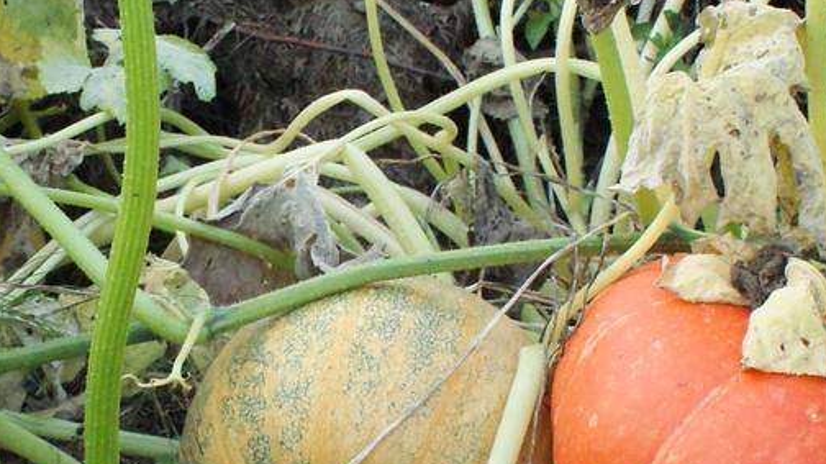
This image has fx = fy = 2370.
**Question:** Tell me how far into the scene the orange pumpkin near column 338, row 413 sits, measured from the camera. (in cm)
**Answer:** 143.9 cm.

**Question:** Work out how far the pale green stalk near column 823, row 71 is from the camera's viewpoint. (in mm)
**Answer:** 1409 mm.

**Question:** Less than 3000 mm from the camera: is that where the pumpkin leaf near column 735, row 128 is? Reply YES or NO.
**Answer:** YES.

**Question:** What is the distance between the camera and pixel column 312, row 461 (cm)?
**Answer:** 143.7 cm.

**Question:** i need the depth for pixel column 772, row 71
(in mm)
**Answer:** 1366 mm.

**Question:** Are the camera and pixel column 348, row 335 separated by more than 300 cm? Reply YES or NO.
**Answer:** NO.

